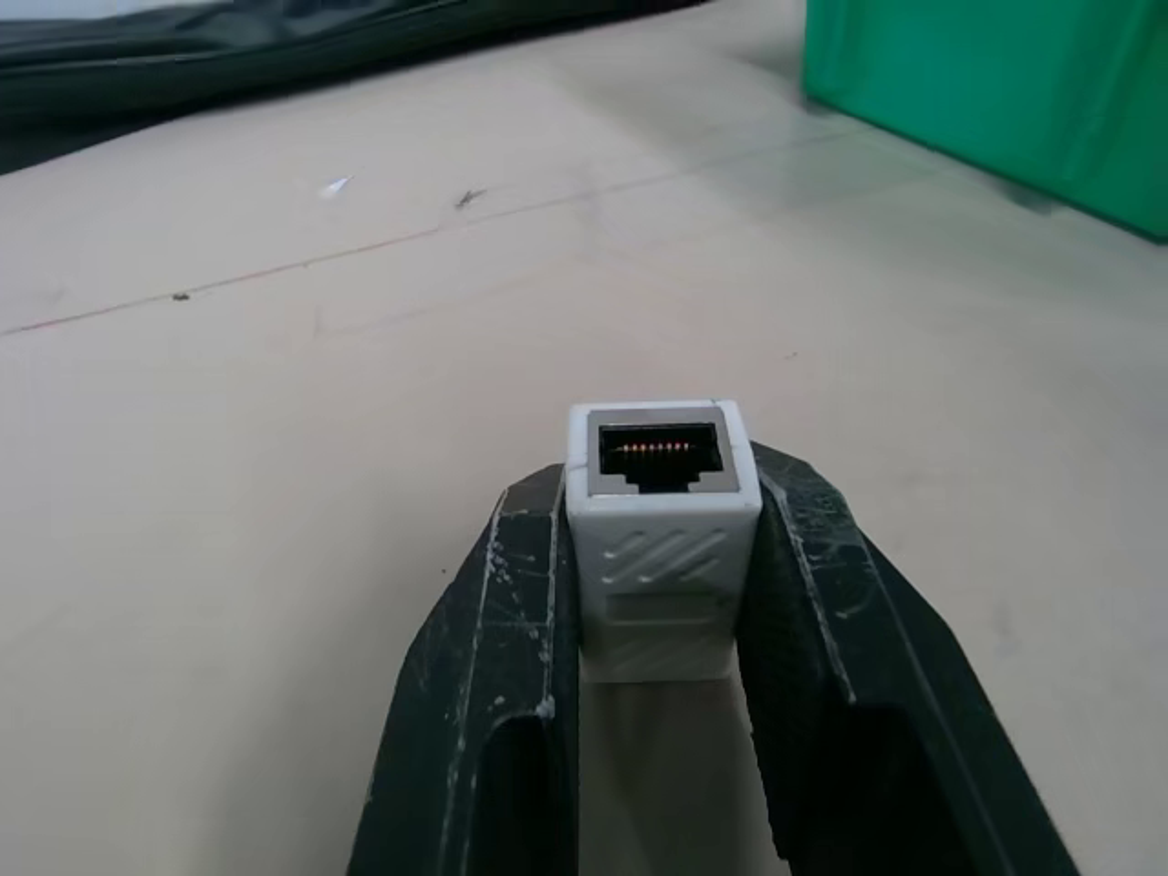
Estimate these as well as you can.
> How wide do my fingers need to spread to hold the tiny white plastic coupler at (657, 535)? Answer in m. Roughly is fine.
about 0.02 metres
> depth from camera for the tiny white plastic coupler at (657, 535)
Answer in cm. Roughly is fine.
about 8 centimetres
